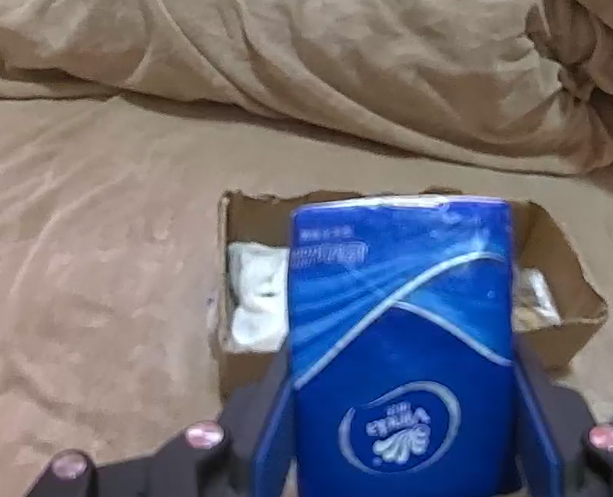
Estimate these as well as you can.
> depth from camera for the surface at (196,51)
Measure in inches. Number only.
18.2
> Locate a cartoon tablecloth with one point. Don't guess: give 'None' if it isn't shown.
None
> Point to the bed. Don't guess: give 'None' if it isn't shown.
(2,255)
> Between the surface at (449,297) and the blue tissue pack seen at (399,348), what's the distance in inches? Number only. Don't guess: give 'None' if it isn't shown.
0.6
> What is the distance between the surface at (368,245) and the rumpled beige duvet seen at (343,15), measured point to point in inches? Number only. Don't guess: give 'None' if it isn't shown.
16.4
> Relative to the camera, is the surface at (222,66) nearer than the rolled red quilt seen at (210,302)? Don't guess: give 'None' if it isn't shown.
None
